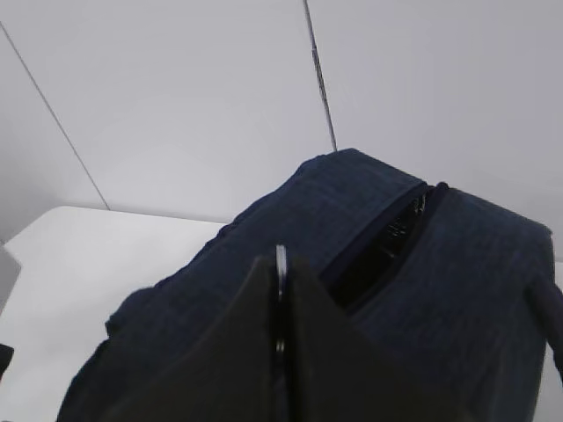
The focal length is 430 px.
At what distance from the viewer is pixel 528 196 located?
356mm

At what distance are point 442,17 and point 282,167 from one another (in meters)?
0.210

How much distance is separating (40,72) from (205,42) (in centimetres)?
26.8

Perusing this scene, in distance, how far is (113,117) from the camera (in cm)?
52.0

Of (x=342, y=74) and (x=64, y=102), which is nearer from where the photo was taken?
(x=342, y=74)

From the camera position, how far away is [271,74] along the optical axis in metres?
0.371

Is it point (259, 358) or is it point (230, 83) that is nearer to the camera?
point (259, 358)

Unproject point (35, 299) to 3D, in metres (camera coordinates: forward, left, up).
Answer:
(0.552, 0.314, -0.132)

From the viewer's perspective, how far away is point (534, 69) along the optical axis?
11.23 inches

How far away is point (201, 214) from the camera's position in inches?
22.62

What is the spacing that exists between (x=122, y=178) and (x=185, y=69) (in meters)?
0.245

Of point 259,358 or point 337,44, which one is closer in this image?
point 259,358

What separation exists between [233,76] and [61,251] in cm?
41.1

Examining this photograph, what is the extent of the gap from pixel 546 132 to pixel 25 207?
0.868m

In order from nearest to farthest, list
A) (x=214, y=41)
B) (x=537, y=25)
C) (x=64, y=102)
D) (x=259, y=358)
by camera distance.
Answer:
(x=259, y=358), (x=537, y=25), (x=214, y=41), (x=64, y=102)

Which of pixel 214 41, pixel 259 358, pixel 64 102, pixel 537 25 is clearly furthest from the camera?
pixel 64 102

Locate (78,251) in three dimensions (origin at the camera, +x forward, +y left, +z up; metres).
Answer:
(0.615, 0.290, -0.079)

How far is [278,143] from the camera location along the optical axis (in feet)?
1.393

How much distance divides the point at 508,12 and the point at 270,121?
0.689 feet

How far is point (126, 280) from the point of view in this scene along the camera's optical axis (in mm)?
527

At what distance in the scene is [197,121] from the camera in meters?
0.455

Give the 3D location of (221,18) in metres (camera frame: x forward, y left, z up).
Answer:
(0.359, 0.051, 0.146)

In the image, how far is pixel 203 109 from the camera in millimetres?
439
